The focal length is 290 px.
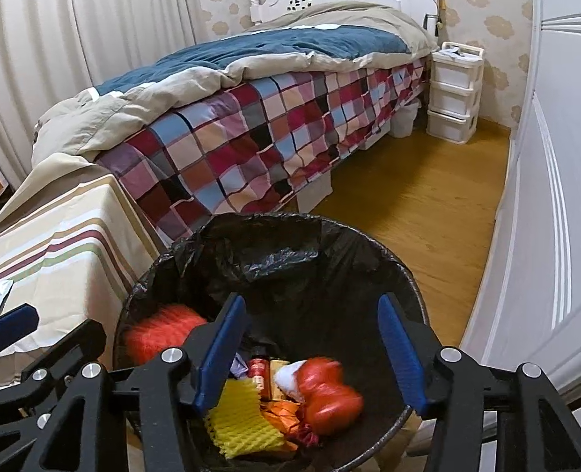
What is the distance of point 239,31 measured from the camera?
210.3cm

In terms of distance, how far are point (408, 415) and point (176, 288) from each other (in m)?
0.248

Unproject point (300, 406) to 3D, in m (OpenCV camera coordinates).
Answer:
(0.007, 0.166, 0.246)

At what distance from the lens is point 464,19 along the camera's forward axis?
3.716 ft

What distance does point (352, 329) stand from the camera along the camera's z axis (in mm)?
262

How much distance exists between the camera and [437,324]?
0.741 metres

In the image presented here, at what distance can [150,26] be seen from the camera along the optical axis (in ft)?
5.140

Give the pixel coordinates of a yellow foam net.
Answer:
(239, 422)

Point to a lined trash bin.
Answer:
(265, 253)

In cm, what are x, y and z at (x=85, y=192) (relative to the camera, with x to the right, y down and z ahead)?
(-25.4, -5.1, 28.9)

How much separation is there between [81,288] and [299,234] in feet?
0.718

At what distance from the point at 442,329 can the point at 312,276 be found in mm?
633

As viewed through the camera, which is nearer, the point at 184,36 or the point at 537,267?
the point at 537,267

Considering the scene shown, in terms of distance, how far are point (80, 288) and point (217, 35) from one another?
268.5 cm

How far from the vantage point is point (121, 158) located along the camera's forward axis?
0.435 m

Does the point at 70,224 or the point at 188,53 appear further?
the point at 188,53

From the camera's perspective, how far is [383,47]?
912 millimetres

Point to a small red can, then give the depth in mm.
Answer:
(258, 368), 296 mm

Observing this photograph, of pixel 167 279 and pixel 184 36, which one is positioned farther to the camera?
pixel 184 36

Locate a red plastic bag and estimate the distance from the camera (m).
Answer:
(328, 389), 0.224 m

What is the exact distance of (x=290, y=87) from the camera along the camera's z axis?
682 mm
